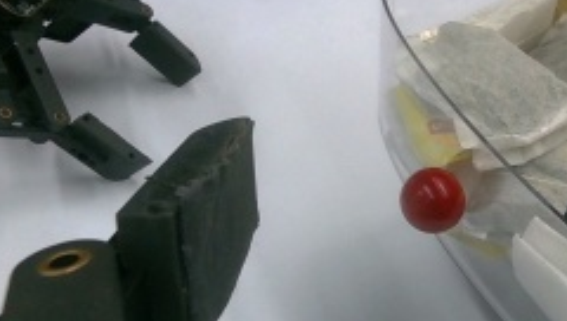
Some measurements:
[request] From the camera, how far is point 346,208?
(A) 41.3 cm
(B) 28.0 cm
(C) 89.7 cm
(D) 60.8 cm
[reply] B
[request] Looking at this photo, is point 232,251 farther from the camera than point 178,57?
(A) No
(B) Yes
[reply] A
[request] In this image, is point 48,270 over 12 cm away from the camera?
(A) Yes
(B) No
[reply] B
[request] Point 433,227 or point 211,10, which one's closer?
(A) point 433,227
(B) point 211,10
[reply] A
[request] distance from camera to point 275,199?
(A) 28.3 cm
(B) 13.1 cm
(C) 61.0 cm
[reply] A
